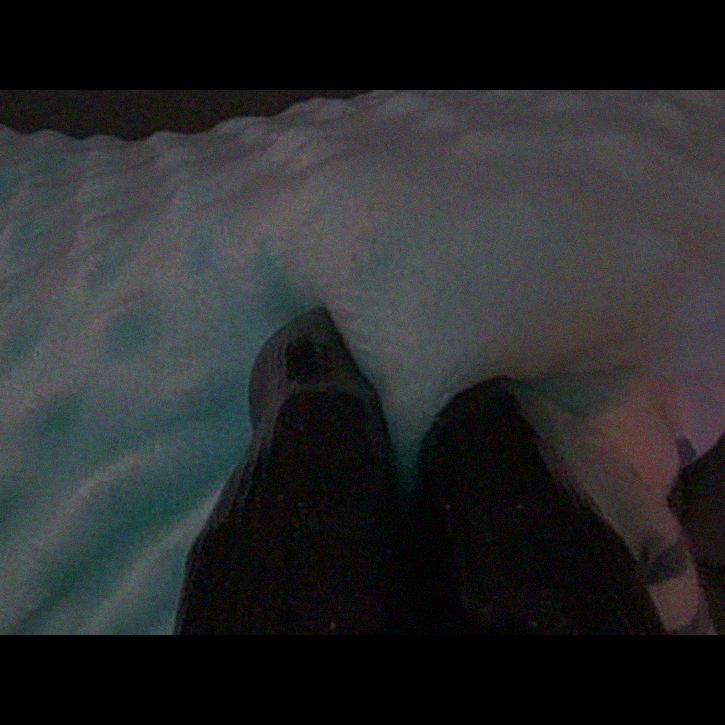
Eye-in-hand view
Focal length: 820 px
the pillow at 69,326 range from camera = 12cm
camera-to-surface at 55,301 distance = 13cm
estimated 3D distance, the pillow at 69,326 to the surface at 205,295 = 3cm
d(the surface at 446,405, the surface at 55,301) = 8cm
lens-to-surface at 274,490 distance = 7cm
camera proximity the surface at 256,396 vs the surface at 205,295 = the surface at 256,396
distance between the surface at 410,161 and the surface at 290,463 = 5cm
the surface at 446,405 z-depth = 8cm
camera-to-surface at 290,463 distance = 7cm
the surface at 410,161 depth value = 10cm
